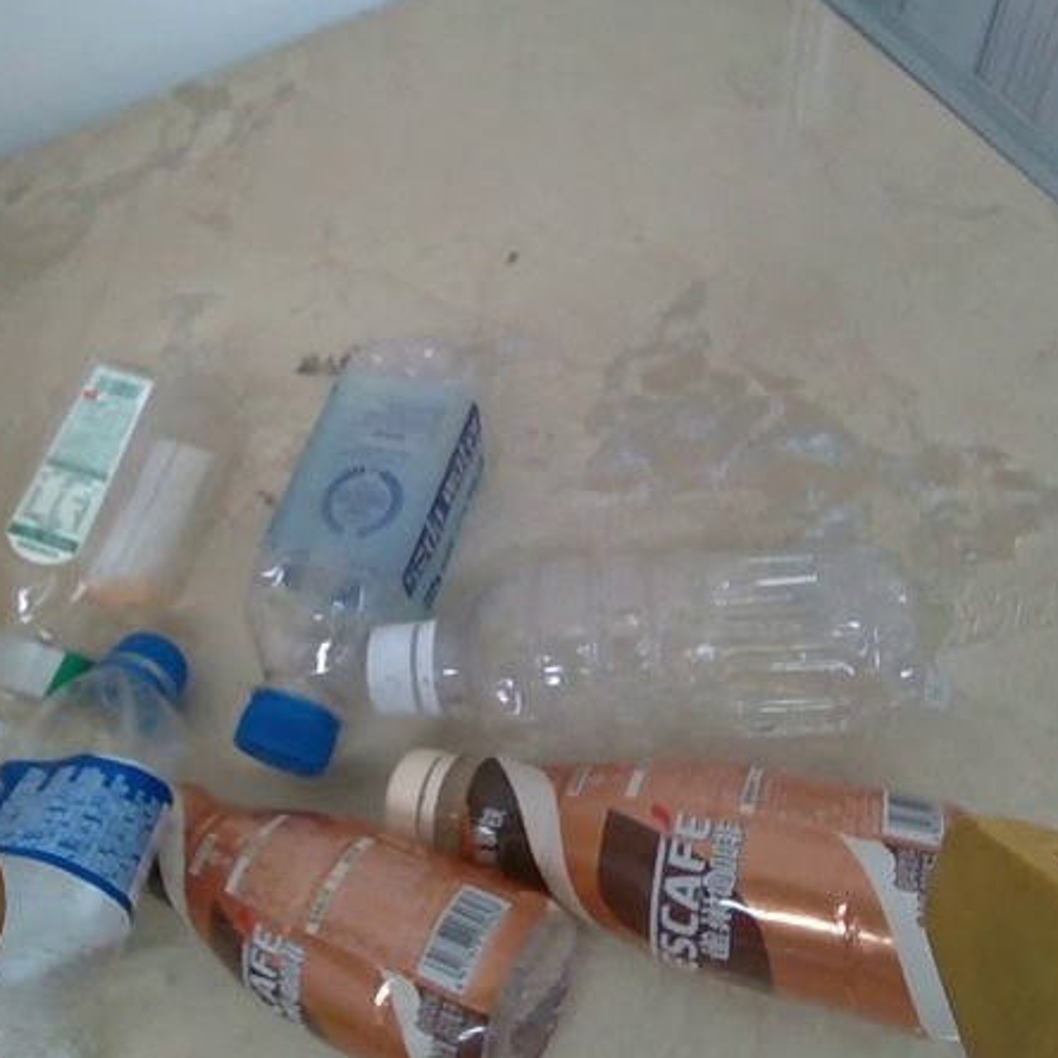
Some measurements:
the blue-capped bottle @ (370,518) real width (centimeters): 6.5
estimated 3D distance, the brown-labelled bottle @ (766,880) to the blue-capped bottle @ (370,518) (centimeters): 16.3
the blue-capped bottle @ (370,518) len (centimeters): 16.6
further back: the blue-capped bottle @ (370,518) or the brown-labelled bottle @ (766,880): blue-capped bottle
